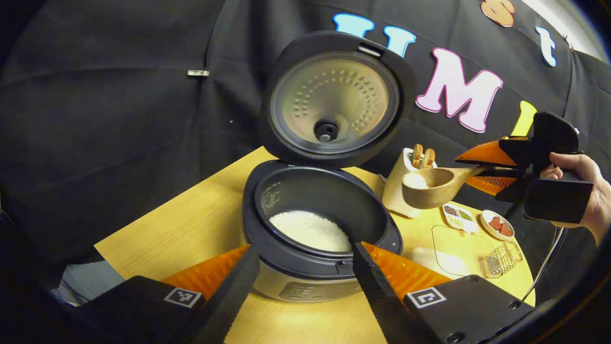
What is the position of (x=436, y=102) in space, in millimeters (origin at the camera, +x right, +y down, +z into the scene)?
(510, -292, 670)

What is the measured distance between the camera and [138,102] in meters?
0.554

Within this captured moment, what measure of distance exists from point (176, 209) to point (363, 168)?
27.50 inches

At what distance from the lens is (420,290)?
0.243ft

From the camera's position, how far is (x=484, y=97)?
58.8 centimetres

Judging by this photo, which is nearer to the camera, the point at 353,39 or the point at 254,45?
the point at 353,39

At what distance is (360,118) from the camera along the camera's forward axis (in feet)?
1.144

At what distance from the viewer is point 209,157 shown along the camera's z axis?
970 mm

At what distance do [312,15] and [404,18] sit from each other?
1.254ft

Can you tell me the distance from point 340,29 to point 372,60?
62.1 centimetres

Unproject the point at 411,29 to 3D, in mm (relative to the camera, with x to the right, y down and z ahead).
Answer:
(418, -616, 574)

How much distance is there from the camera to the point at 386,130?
358mm

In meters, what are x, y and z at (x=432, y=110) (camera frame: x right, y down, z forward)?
(0.492, -0.256, 0.689)

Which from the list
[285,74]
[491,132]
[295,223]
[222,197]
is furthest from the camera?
[491,132]

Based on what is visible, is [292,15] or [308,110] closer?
[308,110]

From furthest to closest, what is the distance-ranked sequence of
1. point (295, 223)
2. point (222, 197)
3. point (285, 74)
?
point (222, 197) → point (295, 223) → point (285, 74)

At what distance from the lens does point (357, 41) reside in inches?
8.60

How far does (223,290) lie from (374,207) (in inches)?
12.09

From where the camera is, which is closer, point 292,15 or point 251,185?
point 251,185

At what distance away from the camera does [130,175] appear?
0.636 metres

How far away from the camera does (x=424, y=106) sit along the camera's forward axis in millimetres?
693

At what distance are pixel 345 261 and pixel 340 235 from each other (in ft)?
0.567

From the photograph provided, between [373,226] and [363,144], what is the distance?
170 mm
